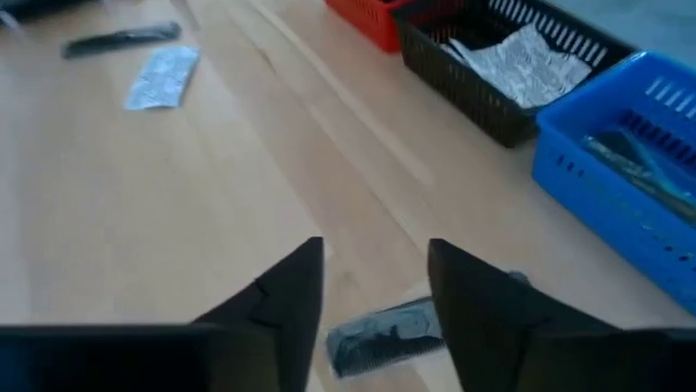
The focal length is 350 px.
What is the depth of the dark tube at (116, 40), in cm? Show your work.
Real size ≈ 13.3 cm
Edges: (61, 50), (180, 29)
Size in the image = √((180 - 61)² + (50 - 29)²) = 121 px
Depth = focal length · real size / size in the image = 350 · 13.3 / 121 = 38.5 cm
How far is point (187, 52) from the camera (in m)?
0.37
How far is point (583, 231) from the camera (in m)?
0.23
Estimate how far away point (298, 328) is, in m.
0.07
